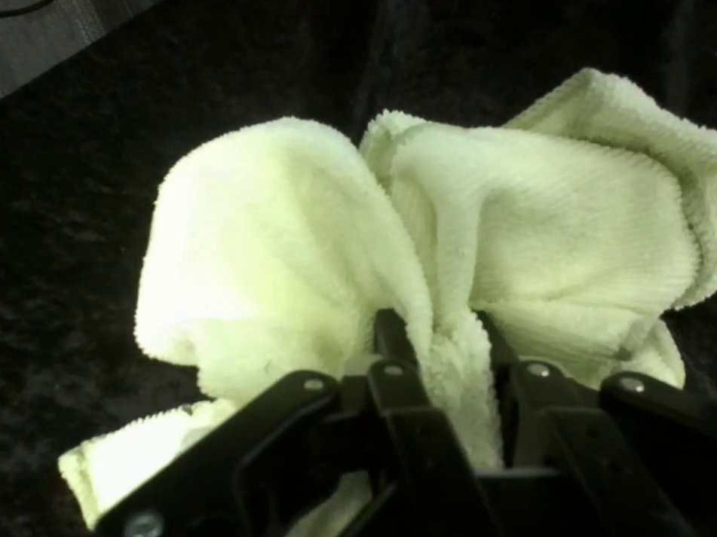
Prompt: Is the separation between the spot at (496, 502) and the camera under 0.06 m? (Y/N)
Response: N

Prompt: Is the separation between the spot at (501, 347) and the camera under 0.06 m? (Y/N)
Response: N

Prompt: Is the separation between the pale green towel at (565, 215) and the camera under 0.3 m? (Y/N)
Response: Y

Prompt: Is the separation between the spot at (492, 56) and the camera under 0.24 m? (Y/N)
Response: Y

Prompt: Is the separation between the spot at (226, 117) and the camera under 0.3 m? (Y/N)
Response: Y

